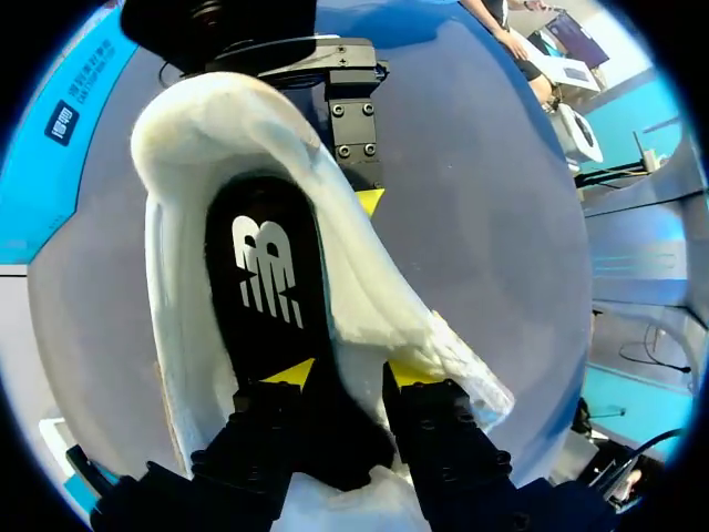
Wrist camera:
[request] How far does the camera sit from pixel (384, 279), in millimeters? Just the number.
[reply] 87
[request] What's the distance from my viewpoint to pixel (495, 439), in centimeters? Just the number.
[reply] 17.3
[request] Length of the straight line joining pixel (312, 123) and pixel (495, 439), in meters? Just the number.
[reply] 0.357
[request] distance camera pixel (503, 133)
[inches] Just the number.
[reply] 7.1
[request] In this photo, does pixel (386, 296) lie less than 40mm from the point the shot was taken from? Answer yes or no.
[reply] no
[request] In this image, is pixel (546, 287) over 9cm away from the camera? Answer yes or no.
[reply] yes
